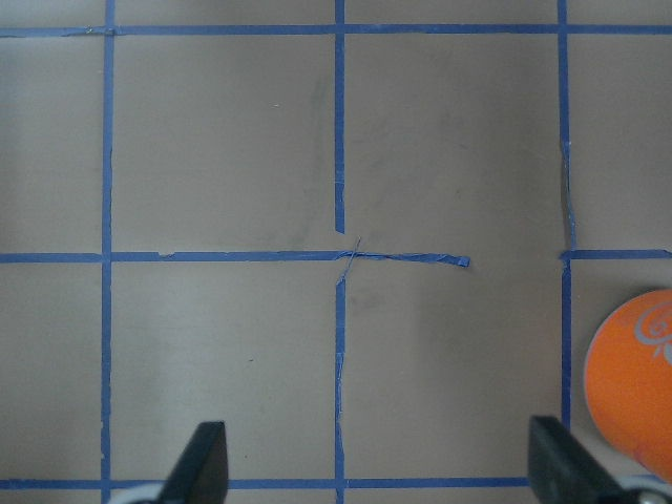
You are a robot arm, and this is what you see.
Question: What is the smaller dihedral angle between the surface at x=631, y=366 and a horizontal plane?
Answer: 89 degrees.

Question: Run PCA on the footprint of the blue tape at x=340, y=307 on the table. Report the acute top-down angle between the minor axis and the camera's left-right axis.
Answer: 0 degrees.

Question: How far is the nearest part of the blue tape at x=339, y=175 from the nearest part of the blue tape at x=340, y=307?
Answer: 0.046 m.

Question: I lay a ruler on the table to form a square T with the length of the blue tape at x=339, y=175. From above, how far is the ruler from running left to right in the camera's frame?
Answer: 0 degrees.

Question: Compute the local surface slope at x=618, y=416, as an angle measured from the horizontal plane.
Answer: 89 degrees.

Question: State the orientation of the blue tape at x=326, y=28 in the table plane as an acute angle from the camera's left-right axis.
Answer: 0 degrees.

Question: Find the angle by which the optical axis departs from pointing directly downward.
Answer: 1 degree.

